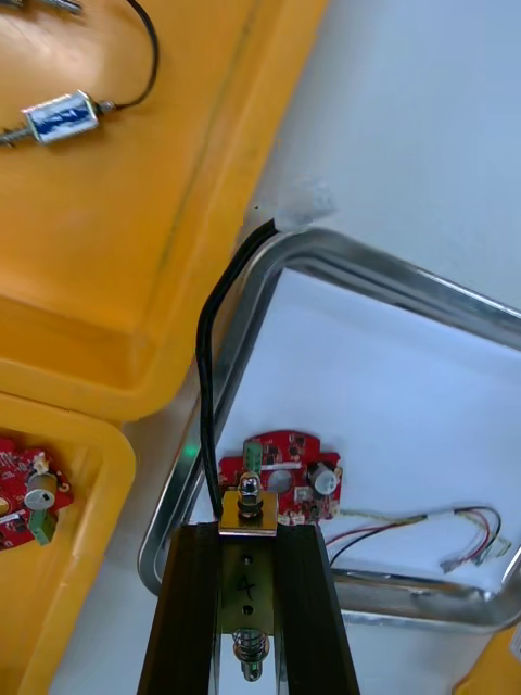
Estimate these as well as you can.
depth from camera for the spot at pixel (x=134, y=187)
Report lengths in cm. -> 22.4 cm
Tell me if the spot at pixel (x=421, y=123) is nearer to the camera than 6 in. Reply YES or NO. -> NO
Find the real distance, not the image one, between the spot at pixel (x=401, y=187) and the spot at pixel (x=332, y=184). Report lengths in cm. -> 4.5 cm
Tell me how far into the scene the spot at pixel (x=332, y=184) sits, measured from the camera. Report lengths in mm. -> 248 mm
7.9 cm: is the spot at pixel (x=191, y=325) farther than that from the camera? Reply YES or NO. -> YES
